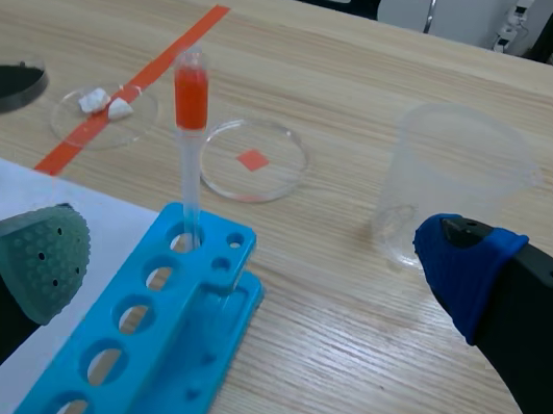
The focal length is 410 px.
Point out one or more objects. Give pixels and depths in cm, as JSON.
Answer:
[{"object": "blue plastic rack", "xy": [207, 287], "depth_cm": 18.9}, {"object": "red bulb", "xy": [192, 97], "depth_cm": 14.9}]

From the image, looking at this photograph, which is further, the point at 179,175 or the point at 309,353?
the point at 179,175

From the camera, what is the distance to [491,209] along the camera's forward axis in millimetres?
223

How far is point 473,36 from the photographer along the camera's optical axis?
1670mm

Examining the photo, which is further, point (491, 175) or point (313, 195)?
point (313, 195)

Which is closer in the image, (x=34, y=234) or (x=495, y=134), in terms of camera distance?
(x=34, y=234)

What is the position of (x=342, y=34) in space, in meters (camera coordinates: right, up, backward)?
(0.079, 0.208, -0.491)

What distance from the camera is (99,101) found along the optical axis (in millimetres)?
360

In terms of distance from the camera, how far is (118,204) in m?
0.304

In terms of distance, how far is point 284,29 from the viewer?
489 mm

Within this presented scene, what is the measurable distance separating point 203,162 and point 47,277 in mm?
247

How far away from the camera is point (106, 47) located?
1.433 ft

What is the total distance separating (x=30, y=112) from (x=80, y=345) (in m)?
0.278

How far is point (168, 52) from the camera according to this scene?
0.440 metres

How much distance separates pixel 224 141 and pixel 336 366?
0.207 m

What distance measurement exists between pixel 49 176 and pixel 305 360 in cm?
23.6

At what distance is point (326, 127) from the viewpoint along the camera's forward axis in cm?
37.9

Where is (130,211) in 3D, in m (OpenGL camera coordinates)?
(-0.106, -0.004, -0.300)
